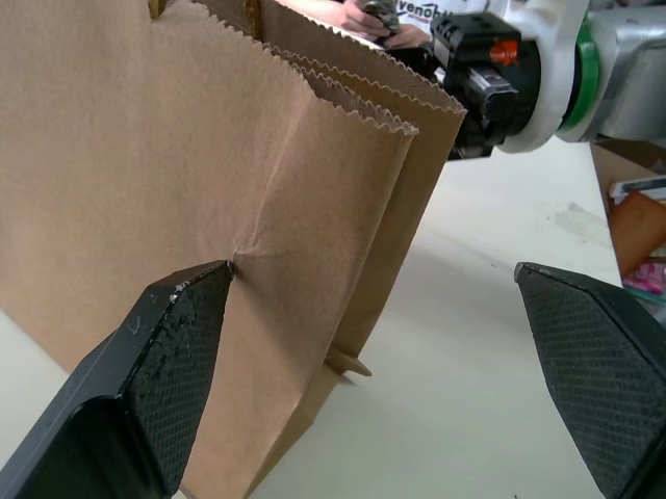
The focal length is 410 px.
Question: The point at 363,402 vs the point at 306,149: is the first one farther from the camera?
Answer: yes

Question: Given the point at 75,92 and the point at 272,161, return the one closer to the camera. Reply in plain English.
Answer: The point at 272,161, by the look of it.

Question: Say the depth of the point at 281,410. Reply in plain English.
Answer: It's roughly 110mm from the lens.

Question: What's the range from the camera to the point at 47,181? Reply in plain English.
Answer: The point at 47,181 sits about 129mm away.

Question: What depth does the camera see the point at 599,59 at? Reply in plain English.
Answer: 182mm or so.

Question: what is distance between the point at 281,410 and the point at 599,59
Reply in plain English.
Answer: Roughly 198mm.

